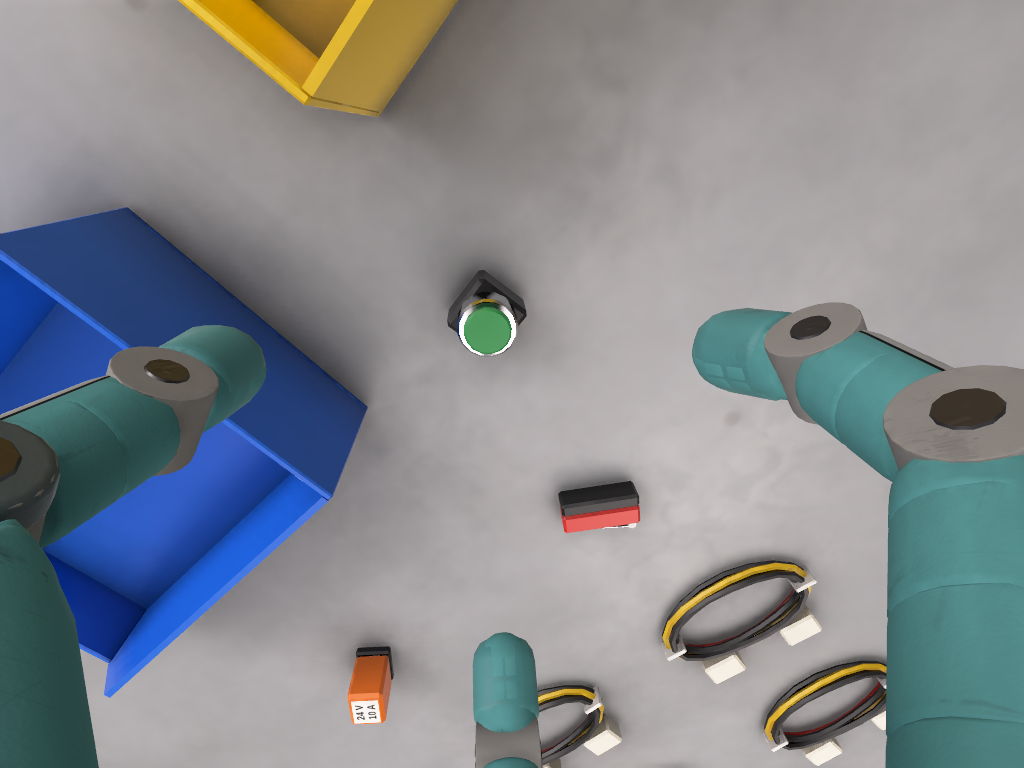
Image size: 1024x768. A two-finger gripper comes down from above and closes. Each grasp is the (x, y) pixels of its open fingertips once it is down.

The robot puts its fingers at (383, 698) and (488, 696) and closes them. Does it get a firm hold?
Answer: No

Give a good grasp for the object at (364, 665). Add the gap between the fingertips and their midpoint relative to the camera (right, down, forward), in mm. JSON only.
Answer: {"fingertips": [[340, 672], [408, 667]], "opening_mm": 44, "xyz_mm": [-90, 187, 361]}

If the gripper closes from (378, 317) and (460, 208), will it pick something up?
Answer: No

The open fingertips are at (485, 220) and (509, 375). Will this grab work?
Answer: Yes

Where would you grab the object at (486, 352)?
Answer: [[443, 278], [527, 340]]

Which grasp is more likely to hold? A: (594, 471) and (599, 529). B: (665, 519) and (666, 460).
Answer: A

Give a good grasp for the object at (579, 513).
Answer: [[525, 505], [666, 498]]

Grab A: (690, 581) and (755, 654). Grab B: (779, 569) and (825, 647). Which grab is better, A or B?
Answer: A

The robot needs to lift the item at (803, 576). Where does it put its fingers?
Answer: [[721, 567], [751, 657]]

